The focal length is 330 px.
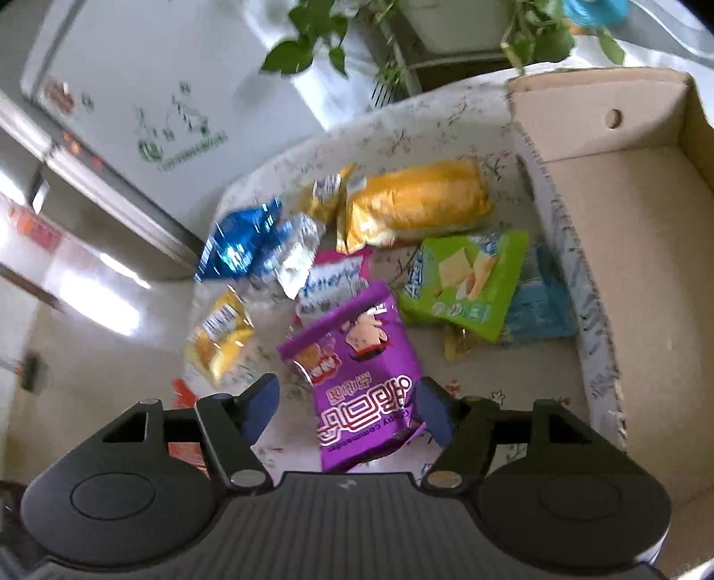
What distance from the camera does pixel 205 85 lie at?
0.343 metres

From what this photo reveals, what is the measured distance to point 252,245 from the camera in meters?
0.294

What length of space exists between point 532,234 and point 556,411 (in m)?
0.180

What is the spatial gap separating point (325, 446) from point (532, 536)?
6.00 inches

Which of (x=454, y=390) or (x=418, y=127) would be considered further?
(x=418, y=127)

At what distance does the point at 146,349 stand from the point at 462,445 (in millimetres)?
1054

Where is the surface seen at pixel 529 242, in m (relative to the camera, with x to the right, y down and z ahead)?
(0.133, -0.045, 0.213)

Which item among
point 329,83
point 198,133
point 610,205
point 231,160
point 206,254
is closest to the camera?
point 610,205

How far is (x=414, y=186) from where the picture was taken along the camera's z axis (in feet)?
0.744

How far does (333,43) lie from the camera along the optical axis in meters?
0.382

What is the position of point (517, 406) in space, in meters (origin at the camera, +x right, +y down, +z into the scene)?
(0.102, 0.061, 0.174)

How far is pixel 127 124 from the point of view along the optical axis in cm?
42.1

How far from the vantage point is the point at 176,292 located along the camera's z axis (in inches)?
36.09

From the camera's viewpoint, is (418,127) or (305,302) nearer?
(305,302)

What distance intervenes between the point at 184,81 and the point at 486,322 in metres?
0.463

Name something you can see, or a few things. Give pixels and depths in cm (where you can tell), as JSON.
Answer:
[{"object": "orange bread packet", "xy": [416, 200], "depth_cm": 22.6}, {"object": "purple noodle packet", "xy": [361, 370], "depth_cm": 19.0}, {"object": "open cardboard box", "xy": [633, 290]}, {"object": "blue foil bag", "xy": [240, 241], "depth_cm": 29.2}, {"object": "green packet", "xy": [469, 280], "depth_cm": 19.1}]

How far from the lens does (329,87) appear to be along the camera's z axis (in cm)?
39.5

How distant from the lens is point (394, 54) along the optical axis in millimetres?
471
